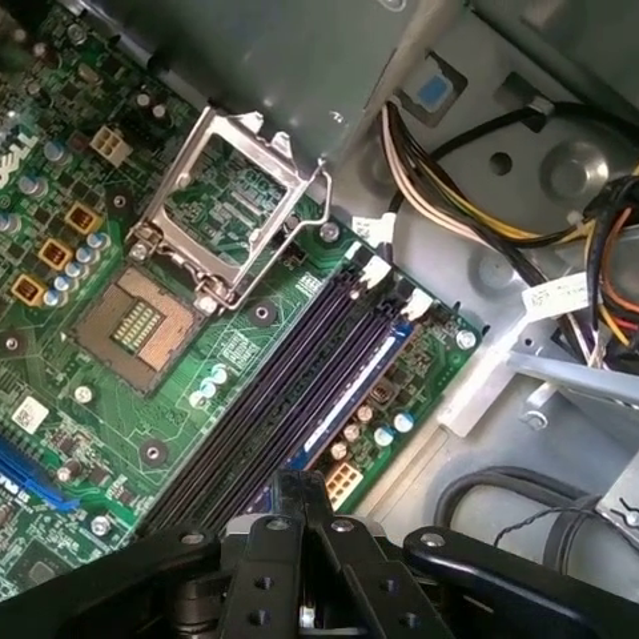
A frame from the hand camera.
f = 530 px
> Any idea how wide the empty processor socket is?
That'd be about 4.1 centimetres.
> What depth does the camera see the empty processor socket at?
Maybe 22.0 centimetres.
